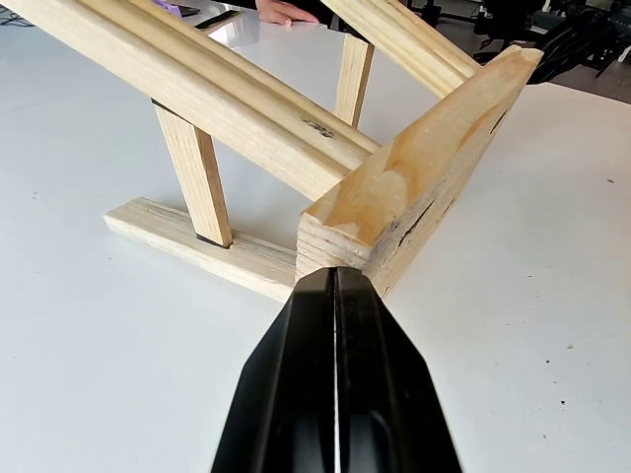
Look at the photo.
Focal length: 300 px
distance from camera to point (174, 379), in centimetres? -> 17.2cm
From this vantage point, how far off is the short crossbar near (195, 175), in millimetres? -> 168mm
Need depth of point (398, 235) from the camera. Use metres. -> 0.116m
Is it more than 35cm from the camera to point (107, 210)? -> no
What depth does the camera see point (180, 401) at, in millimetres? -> 165mm
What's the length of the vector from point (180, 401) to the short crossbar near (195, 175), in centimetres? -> 12.5cm
